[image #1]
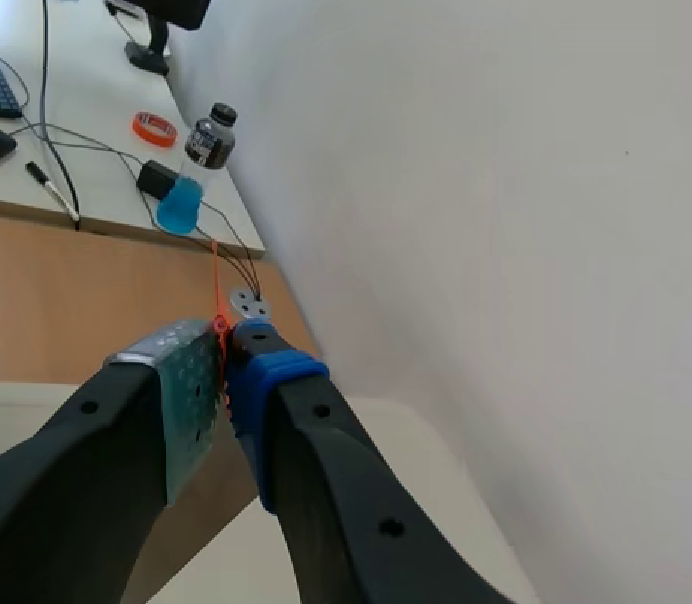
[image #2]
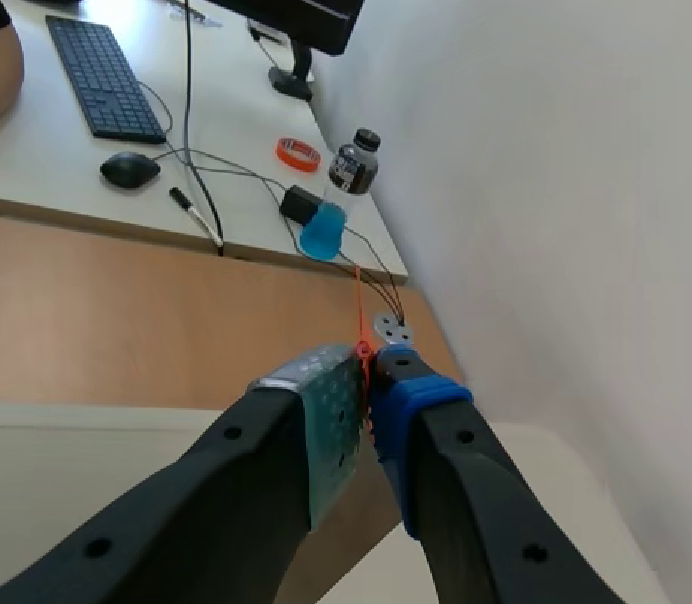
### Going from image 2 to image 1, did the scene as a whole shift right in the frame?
no

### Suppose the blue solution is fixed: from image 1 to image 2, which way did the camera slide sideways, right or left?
left

